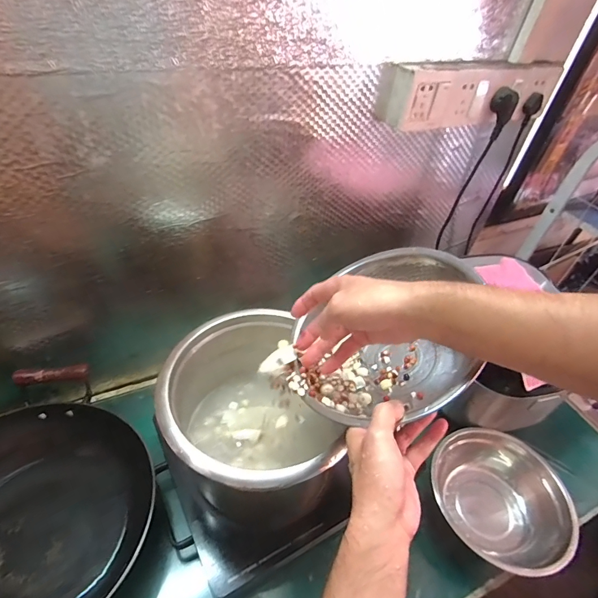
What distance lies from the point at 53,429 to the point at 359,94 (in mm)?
734

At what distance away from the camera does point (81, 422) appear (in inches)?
25.23

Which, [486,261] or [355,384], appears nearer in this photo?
[355,384]

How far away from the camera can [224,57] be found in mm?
495

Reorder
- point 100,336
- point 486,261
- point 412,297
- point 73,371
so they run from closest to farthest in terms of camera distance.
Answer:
1. point 412,297
2. point 73,371
3. point 100,336
4. point 486,261

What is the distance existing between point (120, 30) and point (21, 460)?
0.635 meters

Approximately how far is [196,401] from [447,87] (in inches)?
25.28

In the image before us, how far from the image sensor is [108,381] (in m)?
0.805

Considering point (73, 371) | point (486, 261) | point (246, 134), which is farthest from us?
point (486, 261)

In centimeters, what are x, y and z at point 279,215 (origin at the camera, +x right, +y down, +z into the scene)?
(-3.4, -14.9, 70.0)

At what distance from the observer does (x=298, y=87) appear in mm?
565

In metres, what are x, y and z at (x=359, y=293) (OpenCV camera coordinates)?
(0.055, -0.004, 0.346)

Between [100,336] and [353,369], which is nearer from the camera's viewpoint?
[353,369]

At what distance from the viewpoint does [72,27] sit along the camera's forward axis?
41.5 centimetres

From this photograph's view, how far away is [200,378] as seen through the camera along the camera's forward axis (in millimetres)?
621

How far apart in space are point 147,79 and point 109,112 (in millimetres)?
61

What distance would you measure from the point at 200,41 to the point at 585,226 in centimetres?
91.5

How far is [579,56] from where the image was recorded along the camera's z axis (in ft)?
2.725

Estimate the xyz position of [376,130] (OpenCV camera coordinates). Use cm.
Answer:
(13.4, -28.9, 67.1)

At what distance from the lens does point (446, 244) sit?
1.045 m

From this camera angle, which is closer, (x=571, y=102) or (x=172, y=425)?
(x=172, y=425)

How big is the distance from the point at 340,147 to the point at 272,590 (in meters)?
0.707

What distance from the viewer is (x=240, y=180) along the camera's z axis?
61.5 centimetres
